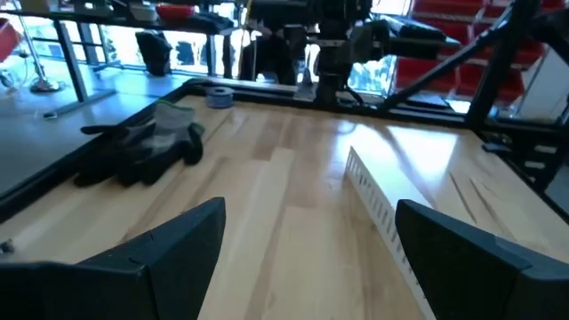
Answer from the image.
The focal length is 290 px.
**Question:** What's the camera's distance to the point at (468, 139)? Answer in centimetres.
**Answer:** 63.8 cm

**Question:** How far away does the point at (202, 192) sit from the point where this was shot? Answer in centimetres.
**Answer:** 42.0 cm

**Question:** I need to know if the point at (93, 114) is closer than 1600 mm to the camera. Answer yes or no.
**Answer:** no

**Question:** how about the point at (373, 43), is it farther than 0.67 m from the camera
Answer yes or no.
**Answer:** no

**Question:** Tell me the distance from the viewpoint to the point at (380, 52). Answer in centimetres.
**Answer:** 47.7 cm

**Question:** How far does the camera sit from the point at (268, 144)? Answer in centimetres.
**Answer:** 55.3 cm

